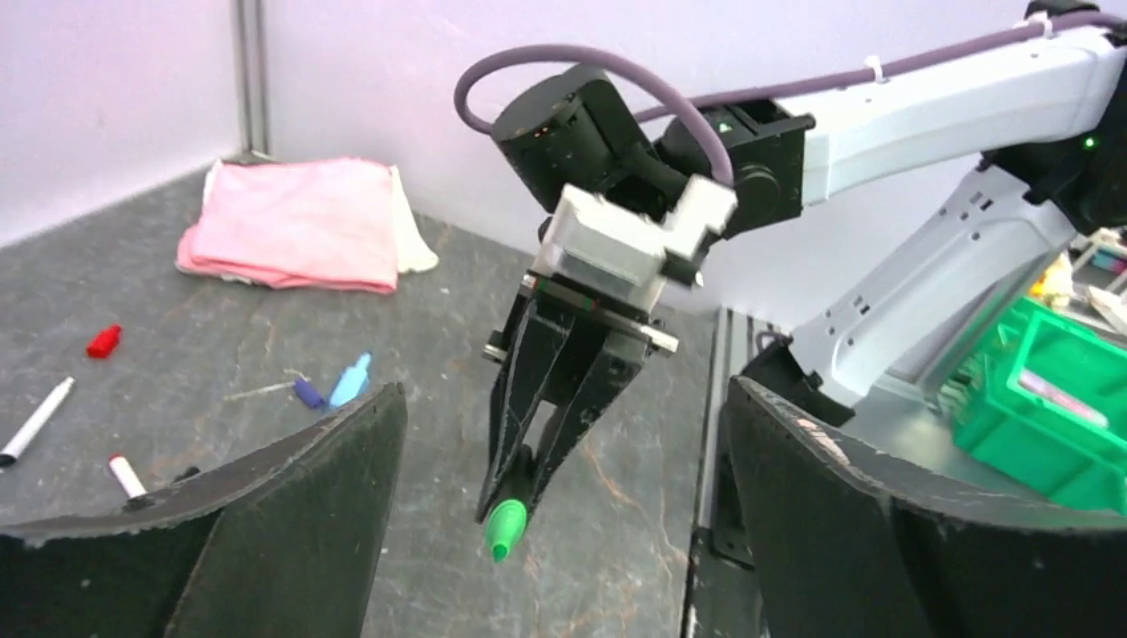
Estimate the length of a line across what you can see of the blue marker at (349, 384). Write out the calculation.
Real size ≈ 5.0 cm
Edges: (330, 404), (368, 366)
Apparent size = √((368 - 330)² + (404 - 366)²) = 54 px
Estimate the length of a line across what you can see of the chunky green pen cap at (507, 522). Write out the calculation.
Real size ≈ 2.7 cm
Edges: (492, 554), (518, 500)
Apparent size = √((518 - 492)² + (554 - 500)²) = 60 px
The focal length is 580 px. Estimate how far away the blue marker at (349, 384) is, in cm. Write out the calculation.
Depth = focal length · real size / apparent size = 580 · 5.0 / 54 = 53.7 cm
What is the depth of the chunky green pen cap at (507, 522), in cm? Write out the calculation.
Depth = focal length · real size / apparent size = 580 · 2.7 / 60 = 26.1 cm
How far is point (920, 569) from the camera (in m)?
0.07
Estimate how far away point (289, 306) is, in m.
0.59
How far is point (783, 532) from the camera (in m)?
0.11
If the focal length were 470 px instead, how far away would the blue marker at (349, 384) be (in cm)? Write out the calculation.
Depth = focal length · real size / apparent size = 470 · 5.0 / 54 = 43.5 cm
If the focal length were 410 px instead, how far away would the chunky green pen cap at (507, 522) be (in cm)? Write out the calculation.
Depth = focal length · real size / apparent size = 410 · 2.7 / 60 = 18.4 cm
